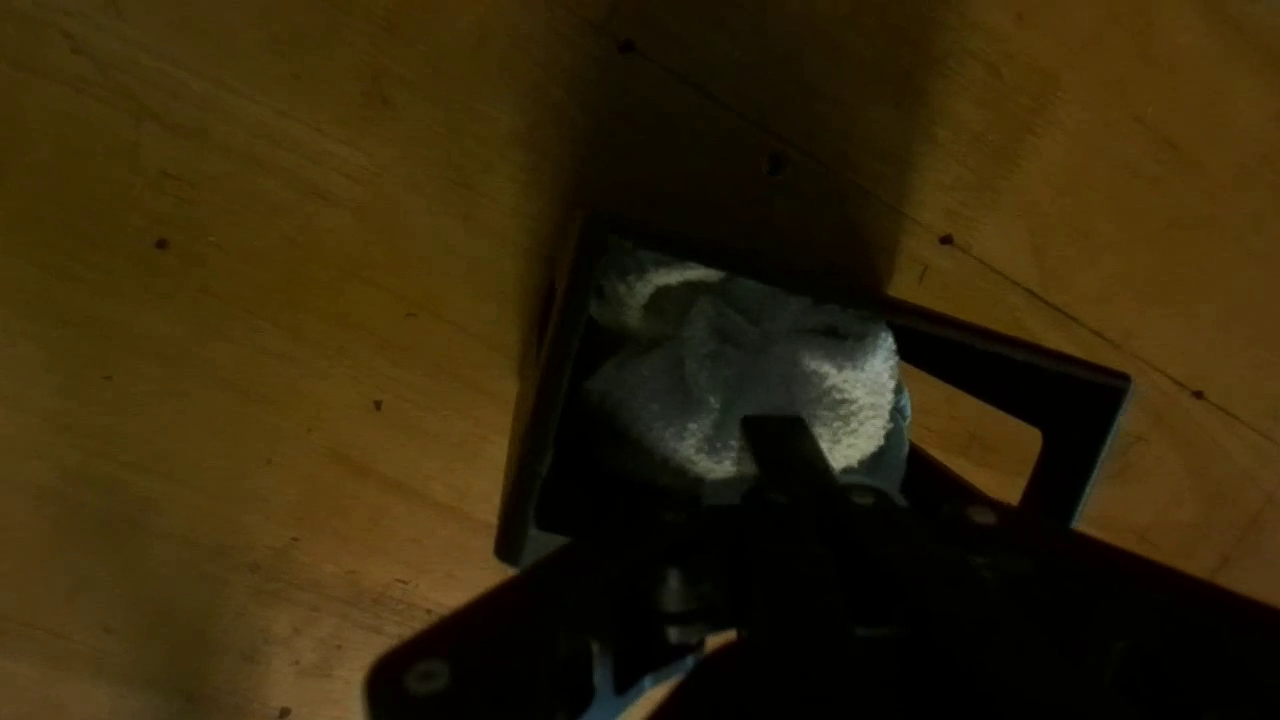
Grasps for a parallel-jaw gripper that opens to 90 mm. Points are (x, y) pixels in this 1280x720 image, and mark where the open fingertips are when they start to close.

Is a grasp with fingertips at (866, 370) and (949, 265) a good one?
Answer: Yes

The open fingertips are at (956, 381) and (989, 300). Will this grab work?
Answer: Yes

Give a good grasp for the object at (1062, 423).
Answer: [[944, 394], [1057, 293]]

